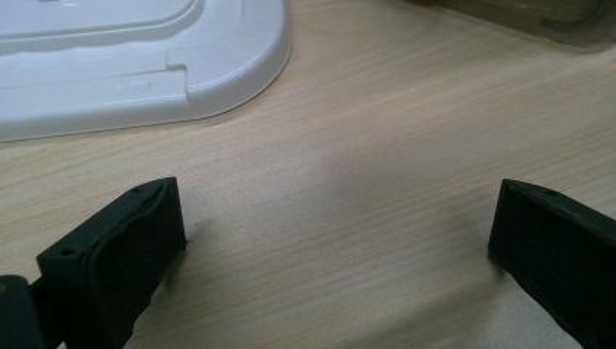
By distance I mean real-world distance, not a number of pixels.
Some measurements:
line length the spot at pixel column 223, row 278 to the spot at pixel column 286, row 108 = 6.5cm.
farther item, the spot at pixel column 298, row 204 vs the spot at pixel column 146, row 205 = The spot at pixel column 298, row 204.
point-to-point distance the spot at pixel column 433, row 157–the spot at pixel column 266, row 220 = 6.3cm.
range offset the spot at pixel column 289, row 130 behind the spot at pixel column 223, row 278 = 2.2cm.
